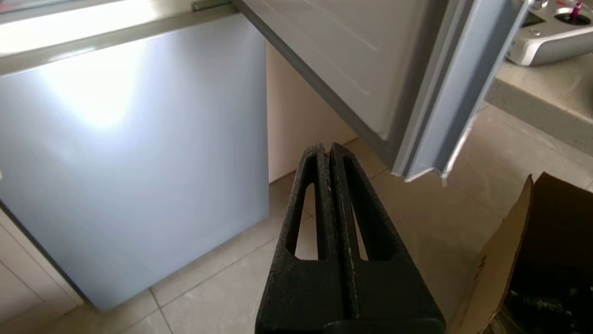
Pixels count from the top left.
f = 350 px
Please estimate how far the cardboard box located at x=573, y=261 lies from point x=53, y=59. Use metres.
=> 1.528 metres
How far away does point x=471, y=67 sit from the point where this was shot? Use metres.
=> 0.317 metres
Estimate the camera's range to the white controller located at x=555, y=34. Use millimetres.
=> 486 millimetres
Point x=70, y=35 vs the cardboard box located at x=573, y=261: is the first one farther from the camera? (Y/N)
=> N
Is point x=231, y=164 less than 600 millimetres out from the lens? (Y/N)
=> N
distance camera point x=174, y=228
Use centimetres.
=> 101.2 centimetres
